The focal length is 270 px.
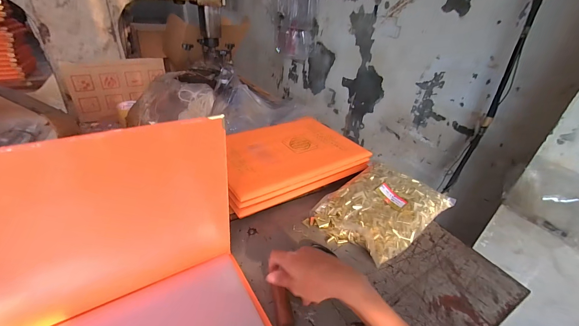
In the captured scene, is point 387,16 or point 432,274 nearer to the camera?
point 432,274

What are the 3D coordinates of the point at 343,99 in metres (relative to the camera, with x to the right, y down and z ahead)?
(0.292, -0.344, 1.443)

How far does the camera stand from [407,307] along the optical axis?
14.76 inches

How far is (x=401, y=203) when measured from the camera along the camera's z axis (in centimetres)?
49.4

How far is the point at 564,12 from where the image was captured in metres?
0.639

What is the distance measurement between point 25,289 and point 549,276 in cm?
95.8

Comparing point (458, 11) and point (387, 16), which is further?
point (387, 16)

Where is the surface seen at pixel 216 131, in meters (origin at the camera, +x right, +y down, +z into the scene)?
(-0.081, -0.034, 0.294)

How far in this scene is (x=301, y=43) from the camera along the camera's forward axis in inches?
62.05

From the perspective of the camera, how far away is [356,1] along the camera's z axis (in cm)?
122.3

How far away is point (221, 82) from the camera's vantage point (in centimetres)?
83.7

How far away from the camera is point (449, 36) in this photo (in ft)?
2.933

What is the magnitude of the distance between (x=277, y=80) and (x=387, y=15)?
1084mm

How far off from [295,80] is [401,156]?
956 millimetres

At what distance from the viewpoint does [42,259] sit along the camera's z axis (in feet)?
1.054

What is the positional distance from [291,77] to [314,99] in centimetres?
31.3

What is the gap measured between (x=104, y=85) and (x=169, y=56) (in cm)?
45.1

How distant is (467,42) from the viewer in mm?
848

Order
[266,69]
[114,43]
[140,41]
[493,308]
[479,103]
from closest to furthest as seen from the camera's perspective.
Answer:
[493,308] < [114,43] < [479,103] < [140,41] < [266,69]

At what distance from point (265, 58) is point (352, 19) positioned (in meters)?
1.193

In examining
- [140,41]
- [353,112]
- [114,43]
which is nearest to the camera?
[114,43]

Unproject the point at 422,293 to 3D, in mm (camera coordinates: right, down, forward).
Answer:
(197, 193, 394)

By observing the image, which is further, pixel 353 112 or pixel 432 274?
pixel 353 112
